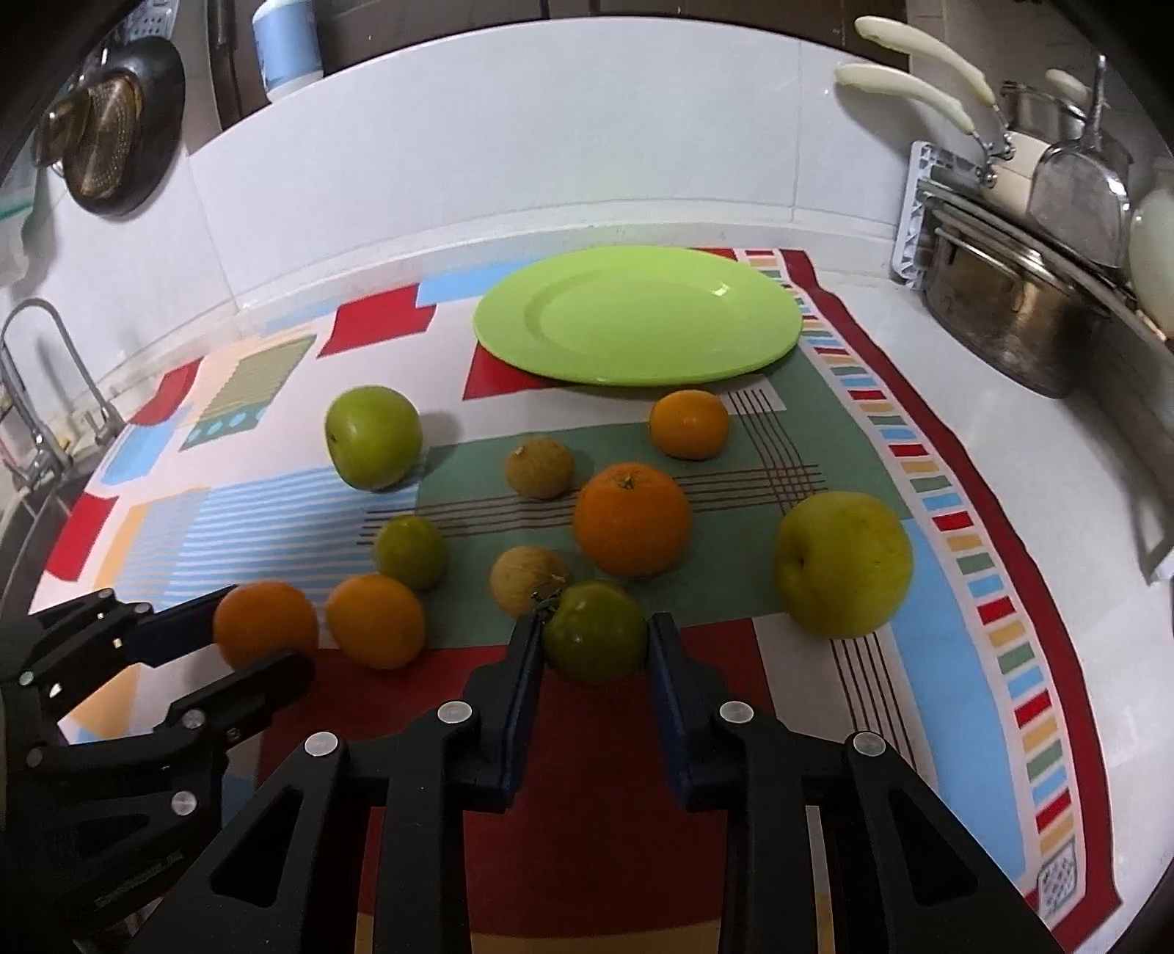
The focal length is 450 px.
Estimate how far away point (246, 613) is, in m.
0.109
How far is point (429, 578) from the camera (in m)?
0.158
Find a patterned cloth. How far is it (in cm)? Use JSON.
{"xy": [918, 529], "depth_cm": 16.6}
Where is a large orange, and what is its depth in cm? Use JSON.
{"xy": [633, 518], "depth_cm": 14.5}
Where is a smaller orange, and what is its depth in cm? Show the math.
Position in the image: (688, 424)
Edge pixels: (648, 422), (729, 427)
Size in the image = sqrt((729 - 648)^2 + (427 - 422)^2) = 81 px
True size ≈ 3.5 cm
Depth = focal length * true size / size in the image = 450 * 3.5 / 81 = 19.4 cm
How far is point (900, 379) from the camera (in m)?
0.243
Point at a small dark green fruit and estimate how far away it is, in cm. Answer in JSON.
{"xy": [596, 632], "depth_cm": 10.7}
